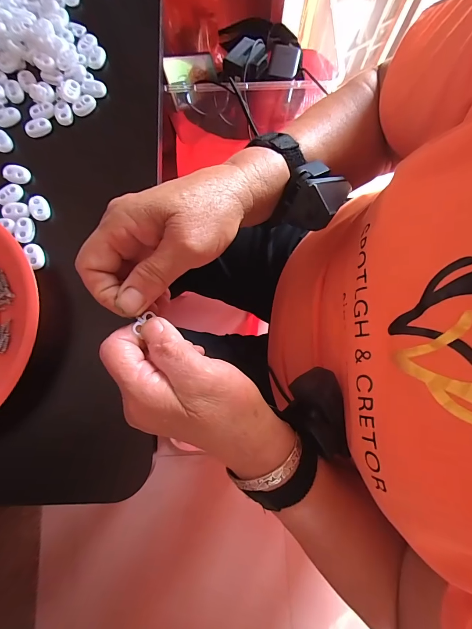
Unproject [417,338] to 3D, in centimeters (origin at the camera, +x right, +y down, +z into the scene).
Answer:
(9.8, 1.3, 16.9)

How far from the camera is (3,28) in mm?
285

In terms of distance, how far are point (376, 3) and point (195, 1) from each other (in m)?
0.510

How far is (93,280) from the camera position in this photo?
191mm

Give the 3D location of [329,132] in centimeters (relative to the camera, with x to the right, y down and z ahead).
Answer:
(7.7, -15.0, 25.6)

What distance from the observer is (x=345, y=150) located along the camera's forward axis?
25.8cm

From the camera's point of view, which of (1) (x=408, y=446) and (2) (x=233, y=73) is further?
(2) (x=233, y=73)

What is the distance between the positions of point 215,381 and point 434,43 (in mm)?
262

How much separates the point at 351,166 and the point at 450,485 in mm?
233

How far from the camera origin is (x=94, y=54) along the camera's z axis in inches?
11.74

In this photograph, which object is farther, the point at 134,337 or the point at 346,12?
the point at 346,12

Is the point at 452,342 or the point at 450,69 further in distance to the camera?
the point at 450,69

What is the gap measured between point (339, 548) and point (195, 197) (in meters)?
0.271

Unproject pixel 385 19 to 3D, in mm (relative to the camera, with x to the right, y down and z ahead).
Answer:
(405, -801, 846)

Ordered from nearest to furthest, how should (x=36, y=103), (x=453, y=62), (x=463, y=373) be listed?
1. (x=463, y=373)
2. (x=453, y=62)
3. (x=36, y=103)

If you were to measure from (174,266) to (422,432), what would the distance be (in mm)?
166

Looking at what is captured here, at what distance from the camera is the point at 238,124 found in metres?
0.590

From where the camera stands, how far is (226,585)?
3.083 ft

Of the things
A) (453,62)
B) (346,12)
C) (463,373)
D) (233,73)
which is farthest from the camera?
(346,12)

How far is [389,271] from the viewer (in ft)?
0.616

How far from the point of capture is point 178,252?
0.611 feet

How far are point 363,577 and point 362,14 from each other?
113.8 cm

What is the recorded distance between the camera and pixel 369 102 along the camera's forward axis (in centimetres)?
26.3
